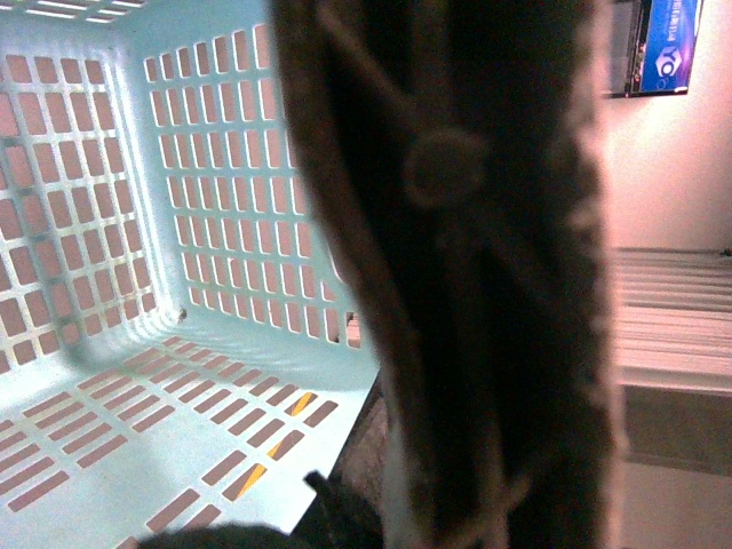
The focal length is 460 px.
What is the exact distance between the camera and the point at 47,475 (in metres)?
0.231

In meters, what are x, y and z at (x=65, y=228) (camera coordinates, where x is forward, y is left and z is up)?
(0.284, 0.188, 0.033)

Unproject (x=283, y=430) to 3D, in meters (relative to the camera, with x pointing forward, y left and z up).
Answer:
(0.250, 0.045, -0.082)

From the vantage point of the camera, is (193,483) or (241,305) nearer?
(193,483)

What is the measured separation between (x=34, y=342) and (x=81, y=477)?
0.332ft

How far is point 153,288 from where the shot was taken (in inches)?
13.32

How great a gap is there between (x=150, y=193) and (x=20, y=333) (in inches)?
4.68

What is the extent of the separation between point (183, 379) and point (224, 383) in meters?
0.029

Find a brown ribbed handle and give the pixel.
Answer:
(480, 263)

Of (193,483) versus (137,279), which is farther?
(137,279)

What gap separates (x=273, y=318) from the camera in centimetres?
32.2

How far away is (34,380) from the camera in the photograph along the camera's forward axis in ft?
0.929

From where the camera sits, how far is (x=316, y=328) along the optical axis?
307 millimetres

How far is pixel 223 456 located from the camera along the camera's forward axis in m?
0.238

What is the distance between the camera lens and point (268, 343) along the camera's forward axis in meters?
0.321

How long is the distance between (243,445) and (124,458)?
0.206ft

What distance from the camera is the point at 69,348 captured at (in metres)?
0.298
